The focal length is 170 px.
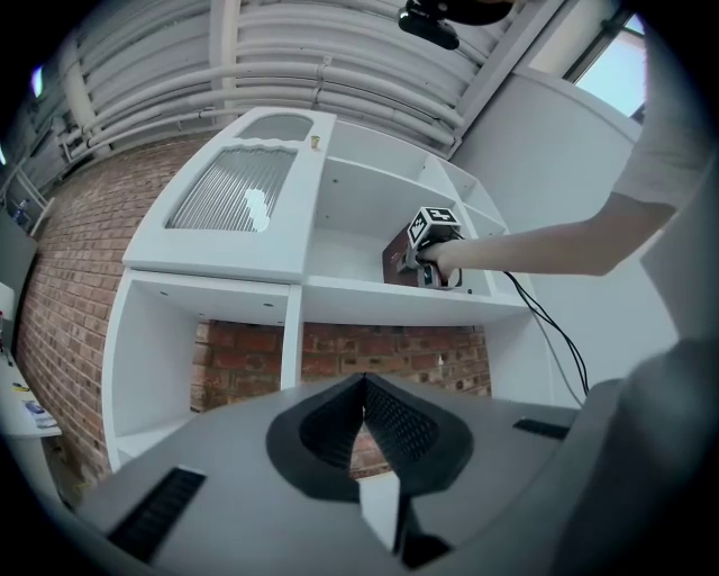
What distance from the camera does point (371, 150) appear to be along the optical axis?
54.8cm

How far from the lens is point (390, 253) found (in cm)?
51.9

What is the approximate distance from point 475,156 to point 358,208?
122.5 cm

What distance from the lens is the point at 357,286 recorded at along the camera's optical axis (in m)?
0.226

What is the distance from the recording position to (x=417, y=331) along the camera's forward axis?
57.5 centimetres

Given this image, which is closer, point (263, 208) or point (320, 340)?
point (263, 208)

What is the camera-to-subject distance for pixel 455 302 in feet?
0.957

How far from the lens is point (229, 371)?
364 millimetres

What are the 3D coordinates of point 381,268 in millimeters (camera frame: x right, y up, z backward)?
(70, 63, -549)

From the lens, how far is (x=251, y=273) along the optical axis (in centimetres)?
17.8

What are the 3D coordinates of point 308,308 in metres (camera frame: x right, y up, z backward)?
(-0.094, -0.039, -0.302)

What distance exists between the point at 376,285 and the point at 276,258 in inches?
5.33

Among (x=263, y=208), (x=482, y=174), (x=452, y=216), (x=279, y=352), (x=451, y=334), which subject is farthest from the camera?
(x=482, y=174)

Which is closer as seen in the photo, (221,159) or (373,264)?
(221,159)

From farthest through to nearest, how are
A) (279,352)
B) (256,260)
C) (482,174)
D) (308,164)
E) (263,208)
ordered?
(482,174), (279,352), (308,164), (263,208), (256,260)

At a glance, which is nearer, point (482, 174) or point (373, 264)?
point (373, 264)

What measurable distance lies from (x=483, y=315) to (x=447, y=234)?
11.42 inches

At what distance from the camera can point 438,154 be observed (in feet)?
3.402

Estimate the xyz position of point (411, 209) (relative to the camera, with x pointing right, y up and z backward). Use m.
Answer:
(0.155, 0.234, -0.471)

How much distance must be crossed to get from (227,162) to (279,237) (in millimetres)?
245

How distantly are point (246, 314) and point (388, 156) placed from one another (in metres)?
0.717

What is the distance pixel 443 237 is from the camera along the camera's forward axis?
1.052 feet

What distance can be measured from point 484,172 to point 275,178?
4.367 feet
